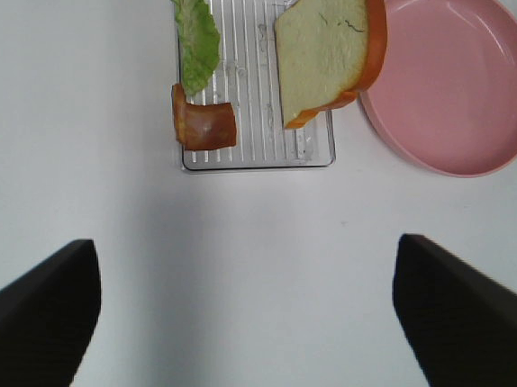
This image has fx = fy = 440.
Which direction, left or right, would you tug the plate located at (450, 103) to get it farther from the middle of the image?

Right.

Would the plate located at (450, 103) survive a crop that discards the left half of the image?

Yes.

